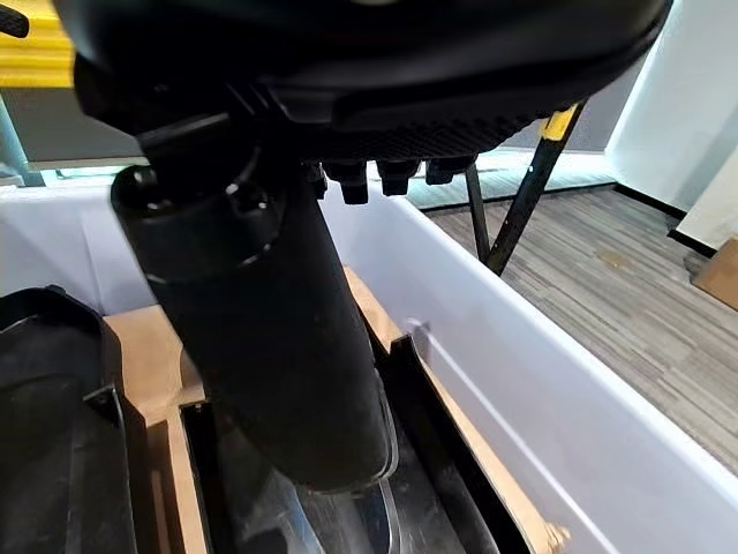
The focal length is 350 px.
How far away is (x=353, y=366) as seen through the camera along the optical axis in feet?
0.26

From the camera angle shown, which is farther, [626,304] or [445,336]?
[626,304]

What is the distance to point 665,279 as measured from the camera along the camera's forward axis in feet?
4.61

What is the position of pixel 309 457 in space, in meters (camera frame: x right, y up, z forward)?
(-0.015, -0.042, 0.085)

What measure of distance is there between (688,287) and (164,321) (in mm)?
1809

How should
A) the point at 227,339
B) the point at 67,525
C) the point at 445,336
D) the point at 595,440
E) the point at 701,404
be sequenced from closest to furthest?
the point at 227,339 < the point at 67,525 < the point at 595,440 < the point at 445,336 < the point at 701,404

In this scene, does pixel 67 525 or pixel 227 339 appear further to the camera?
pixel 67 525

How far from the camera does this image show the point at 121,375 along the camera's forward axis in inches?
8.54

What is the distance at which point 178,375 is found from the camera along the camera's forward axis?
0.24 metres

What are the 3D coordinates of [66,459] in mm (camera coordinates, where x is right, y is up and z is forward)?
(-151, -87, 171)

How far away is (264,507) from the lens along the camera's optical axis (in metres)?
0.16

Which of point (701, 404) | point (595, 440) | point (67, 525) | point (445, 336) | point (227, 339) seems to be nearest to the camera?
point (227, 339)

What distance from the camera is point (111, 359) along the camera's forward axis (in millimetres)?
213

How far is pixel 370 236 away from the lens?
374mm

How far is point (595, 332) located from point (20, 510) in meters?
1.24

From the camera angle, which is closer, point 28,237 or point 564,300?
point 28,237

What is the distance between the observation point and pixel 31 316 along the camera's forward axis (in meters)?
0.24

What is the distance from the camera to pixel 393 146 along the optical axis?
68 mm

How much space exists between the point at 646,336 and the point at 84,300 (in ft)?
4.43

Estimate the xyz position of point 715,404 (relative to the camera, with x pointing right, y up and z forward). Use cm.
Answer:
(88.9, -30.6, 87.7)

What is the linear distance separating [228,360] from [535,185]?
706mm

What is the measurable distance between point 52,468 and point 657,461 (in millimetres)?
317

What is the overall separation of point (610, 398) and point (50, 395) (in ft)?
1.08
